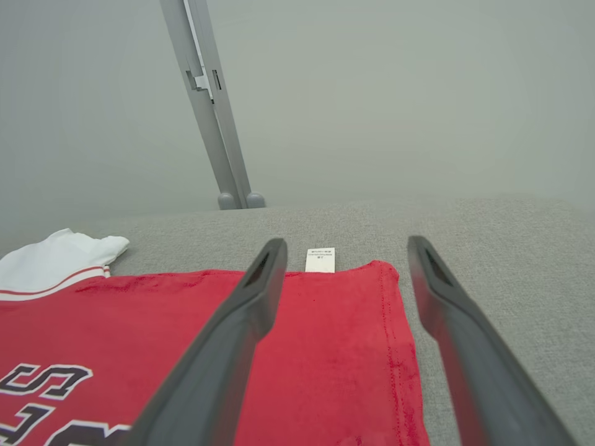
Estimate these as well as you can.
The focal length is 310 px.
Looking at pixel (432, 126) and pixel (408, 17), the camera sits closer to pixel (408, 17).
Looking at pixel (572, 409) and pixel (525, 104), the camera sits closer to pixel (572, 409).
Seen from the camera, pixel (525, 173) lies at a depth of 65.0 cm.
